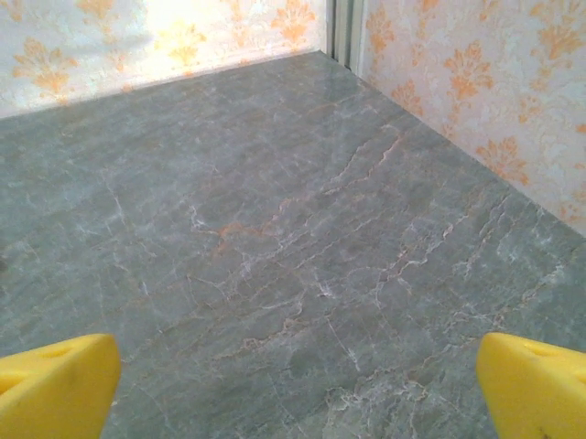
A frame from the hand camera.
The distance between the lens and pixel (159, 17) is 0.385m.
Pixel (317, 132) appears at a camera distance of 0.325m.
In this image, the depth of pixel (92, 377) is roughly 0.082m.
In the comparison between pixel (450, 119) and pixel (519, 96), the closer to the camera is pixel (519, 96).
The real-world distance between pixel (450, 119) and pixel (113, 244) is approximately 0.328m.
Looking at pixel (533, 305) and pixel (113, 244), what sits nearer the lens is pixel (533, 305).
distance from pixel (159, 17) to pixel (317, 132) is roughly 0.226m
